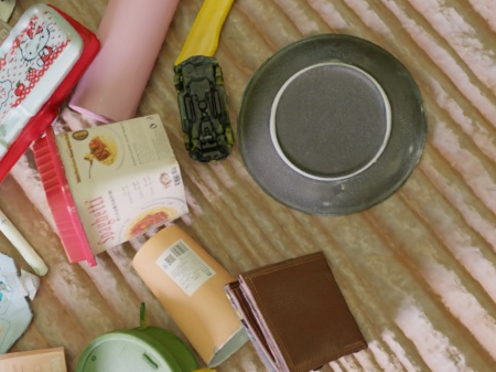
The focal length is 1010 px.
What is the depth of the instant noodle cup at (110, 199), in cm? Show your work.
Edges: (48, 128), (94, 266)
Real size: about 13.7 cm
Size in the image = sqrt((94 - 48)^2 + (266 - 128)^2) = 145 px
Distance from the camera = focal length * real size / size in the image = 1010 * 13.7 / 145 = 95.4 cm
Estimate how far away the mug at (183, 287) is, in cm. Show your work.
Edges: (152, 235), (239, 349)
Real size: about 13.4 cm
Size in the image = sqrt((239 - 152)^2 + (349 - 235)^2) = 143 px
Distance from the camera = focal length * real size / size in the image = 1010 * 13.4 / 143 = 94.6 cm
